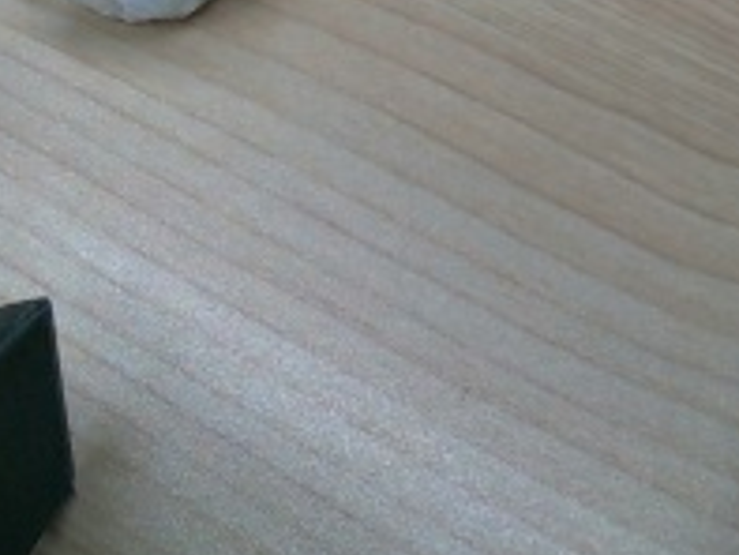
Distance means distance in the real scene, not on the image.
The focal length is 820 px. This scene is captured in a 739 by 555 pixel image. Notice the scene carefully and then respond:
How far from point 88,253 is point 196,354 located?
0.02 meters

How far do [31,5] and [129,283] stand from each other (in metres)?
0.05

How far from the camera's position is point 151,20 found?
129mm

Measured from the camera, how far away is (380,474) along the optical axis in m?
0.10

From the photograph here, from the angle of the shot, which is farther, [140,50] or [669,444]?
[140,50]

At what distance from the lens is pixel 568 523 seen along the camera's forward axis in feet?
0.31

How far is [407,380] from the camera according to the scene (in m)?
0.10

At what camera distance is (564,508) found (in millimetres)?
95

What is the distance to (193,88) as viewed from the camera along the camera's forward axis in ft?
0.40

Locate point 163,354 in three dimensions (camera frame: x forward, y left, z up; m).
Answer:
(0.105, 0.026, -0.010)

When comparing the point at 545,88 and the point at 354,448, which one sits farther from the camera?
the point at 545,88

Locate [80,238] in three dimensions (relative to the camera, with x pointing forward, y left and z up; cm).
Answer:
(11.3, 4.0, 0.5)

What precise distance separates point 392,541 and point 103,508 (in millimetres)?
34

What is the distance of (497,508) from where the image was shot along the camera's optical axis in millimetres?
96

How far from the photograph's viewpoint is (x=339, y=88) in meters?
0.12

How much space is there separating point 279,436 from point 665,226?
0.06 metres

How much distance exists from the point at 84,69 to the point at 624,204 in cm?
8.3

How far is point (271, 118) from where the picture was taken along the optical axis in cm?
12.0

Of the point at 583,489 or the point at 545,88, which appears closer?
the point at 583,489

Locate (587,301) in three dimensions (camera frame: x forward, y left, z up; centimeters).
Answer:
(10.6, -2.9, -0.3)
